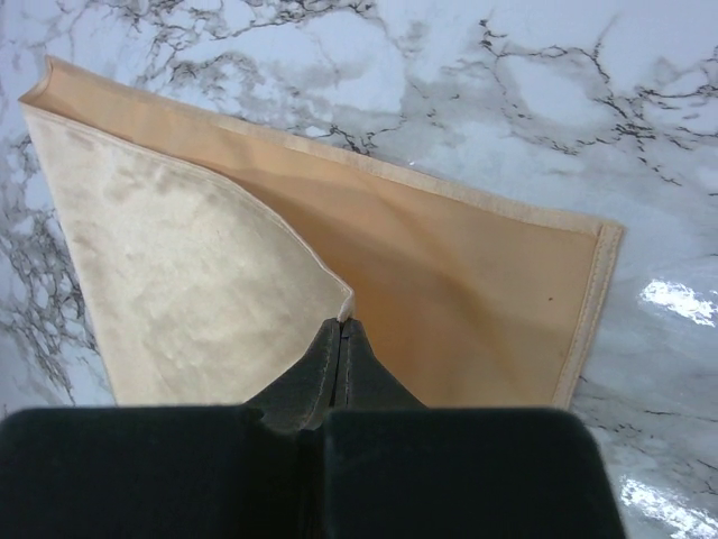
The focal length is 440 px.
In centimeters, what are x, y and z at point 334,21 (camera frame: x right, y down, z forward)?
(-1.5, -14.1, 24.7)

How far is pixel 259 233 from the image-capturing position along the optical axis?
273mm

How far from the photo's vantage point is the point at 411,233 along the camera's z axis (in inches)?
8.98

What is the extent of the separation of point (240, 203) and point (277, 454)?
0.253 m

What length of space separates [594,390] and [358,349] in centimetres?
13.2

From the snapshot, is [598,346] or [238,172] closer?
[598,346]

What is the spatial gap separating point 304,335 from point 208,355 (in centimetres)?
8.8

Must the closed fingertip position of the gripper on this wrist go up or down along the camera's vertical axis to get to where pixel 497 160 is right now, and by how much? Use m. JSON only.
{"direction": "up", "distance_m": 0.072}

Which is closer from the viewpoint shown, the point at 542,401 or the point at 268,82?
the point at 542,401

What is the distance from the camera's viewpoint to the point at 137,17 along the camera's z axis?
33.1 cm

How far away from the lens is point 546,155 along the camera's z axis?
7.71 inches

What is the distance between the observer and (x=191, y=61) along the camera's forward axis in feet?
0.996

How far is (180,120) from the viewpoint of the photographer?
12.22 inches

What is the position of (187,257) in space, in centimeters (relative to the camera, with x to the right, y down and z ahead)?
(-12.1, -1.0, 30.6)

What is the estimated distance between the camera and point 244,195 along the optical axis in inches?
11.05

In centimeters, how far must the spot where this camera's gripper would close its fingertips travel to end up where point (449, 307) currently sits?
8.6

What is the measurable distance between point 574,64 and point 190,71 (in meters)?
0.247

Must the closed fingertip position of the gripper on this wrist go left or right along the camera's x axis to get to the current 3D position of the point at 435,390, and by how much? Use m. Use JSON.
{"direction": "right", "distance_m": 0.044}

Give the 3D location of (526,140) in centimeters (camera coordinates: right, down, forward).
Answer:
(7.5, -6.0, 20.0)

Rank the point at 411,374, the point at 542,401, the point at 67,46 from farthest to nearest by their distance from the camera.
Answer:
the point at 67,46 > the point at 411,374 > the point at 542,401

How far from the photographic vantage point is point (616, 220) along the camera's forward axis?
0.183 meters

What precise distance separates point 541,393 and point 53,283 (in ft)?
1.382

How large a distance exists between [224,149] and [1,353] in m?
0.373

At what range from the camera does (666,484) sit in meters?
0.178

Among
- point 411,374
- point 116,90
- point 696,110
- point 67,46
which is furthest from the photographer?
point 67,46

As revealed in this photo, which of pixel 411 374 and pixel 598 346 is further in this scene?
pixel 411 374

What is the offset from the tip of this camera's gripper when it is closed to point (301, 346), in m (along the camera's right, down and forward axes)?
(-0.029, 0.024, 0.107)
